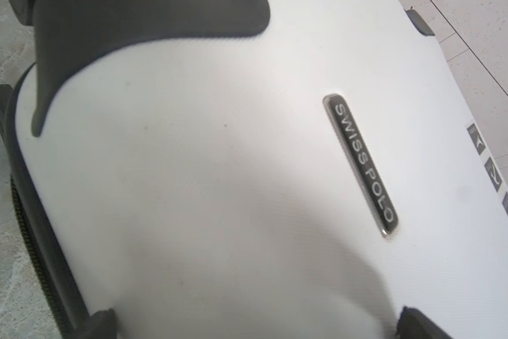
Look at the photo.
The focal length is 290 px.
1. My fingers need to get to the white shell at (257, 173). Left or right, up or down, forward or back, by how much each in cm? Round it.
right by 0, up by 4, forward by 2
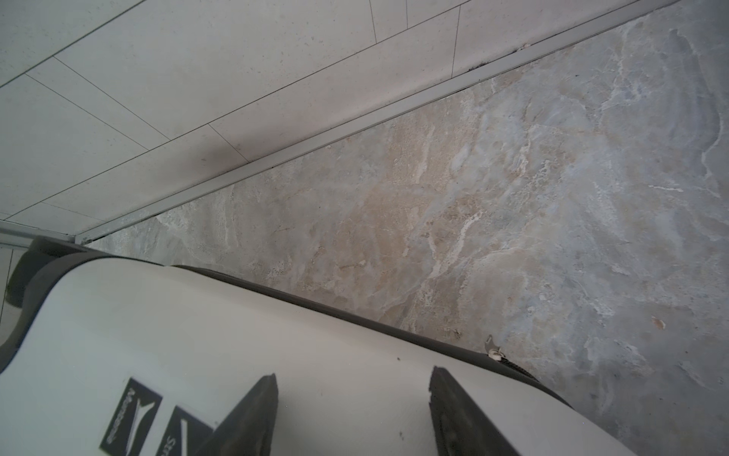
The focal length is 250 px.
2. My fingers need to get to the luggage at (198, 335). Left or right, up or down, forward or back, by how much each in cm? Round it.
left by 7, up by 0, forward by 2
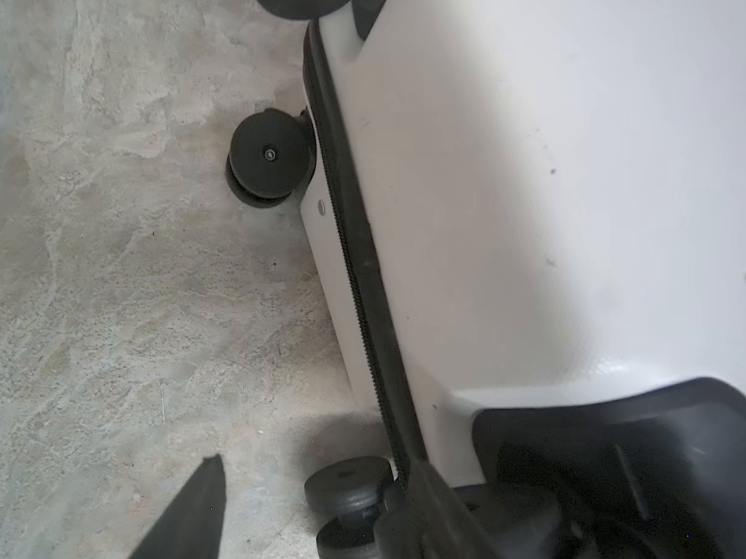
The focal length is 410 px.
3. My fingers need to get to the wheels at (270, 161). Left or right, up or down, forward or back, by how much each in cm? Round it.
left by 3, up by 1, forward by 22
